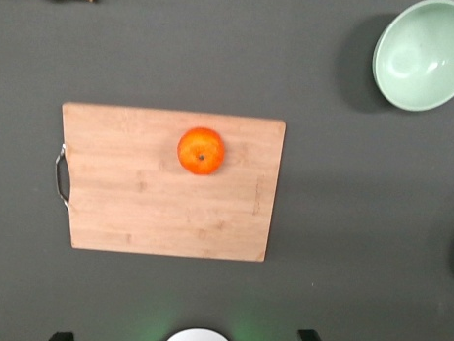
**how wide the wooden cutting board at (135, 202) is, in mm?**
approx. 323 mm

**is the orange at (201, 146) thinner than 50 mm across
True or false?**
false

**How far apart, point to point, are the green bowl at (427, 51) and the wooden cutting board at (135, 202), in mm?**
approx. 483 mm

